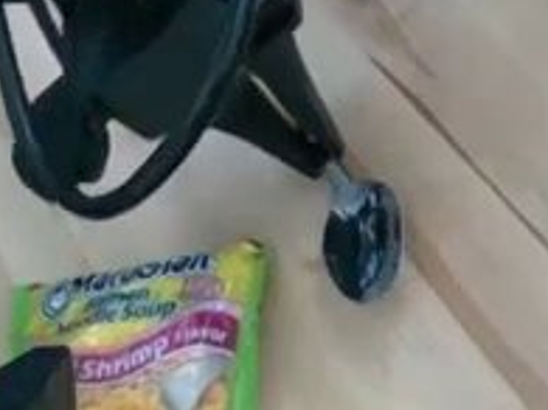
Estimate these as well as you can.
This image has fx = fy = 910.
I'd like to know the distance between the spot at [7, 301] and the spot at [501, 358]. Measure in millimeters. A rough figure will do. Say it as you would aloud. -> two hundred eighty millimetres
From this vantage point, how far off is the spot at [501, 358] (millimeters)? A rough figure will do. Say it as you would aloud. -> three hundred forty millimetres
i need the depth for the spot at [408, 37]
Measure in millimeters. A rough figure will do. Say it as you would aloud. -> four hundred four millimetres
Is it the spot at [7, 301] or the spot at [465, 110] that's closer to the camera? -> the spot at [465, 110]
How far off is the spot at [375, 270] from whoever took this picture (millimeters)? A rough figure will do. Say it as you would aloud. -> three hundred sixty-three millimetres
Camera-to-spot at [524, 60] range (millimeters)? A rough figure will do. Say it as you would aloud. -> three hundred seventy-one millimetres
